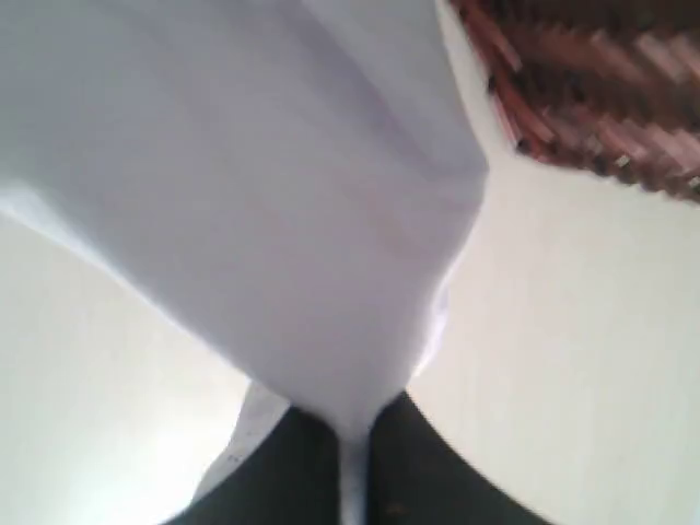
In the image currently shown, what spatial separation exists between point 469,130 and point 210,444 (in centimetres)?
27.2

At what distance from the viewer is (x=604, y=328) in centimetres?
45.9

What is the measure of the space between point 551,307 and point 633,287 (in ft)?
0.269

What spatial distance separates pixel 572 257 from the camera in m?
0.423

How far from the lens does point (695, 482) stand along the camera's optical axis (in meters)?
0.579

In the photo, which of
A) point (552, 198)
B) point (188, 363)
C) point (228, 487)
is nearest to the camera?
point (228, 487)

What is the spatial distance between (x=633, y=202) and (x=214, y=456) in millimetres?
366

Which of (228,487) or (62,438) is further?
(62,438)

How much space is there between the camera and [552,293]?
42.8 cm

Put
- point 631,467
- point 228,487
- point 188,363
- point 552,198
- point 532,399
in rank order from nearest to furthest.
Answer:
point 228,487
point 188,363
point 552,198
point 532,399
point 631,467

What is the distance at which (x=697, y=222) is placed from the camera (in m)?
0.456

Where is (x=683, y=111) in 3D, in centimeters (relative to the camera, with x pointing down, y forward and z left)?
(-5.4, 22.5, -13.8)

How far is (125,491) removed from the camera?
359 mm

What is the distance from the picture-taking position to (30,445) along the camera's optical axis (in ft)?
1.072

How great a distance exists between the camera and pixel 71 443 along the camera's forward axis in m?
0.335

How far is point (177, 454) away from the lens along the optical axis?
0.363m

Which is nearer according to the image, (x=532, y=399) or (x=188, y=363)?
(x=188, y=363)

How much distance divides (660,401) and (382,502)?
545mm

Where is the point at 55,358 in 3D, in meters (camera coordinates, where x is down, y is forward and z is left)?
(0.068, 0.315, 0.170)

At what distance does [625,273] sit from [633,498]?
0.862 feet

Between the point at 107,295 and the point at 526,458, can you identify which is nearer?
the point at 107,295

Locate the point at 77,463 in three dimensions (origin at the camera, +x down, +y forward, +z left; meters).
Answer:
(0.139, 0.341, 0.170)

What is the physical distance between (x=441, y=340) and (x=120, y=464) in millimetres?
233
